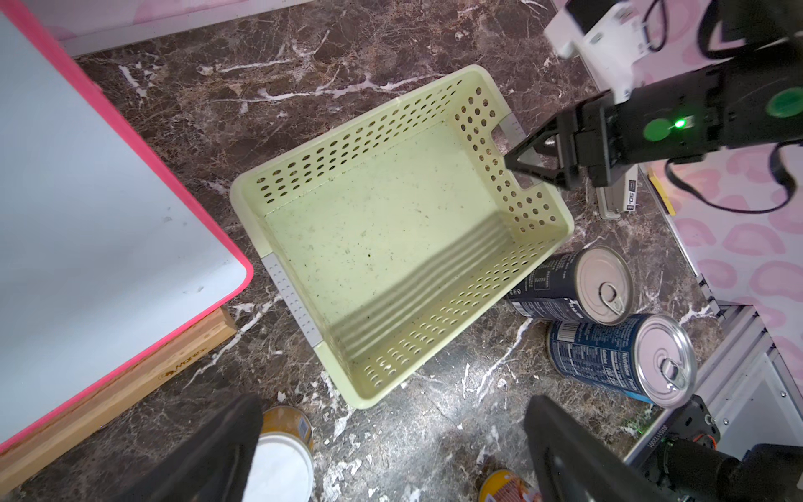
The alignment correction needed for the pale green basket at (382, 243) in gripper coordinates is 1 centimeter to the left and 6 centimeters down.
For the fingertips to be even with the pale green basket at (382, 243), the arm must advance 24 centimeters.
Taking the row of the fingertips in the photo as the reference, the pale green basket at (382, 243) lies above it.
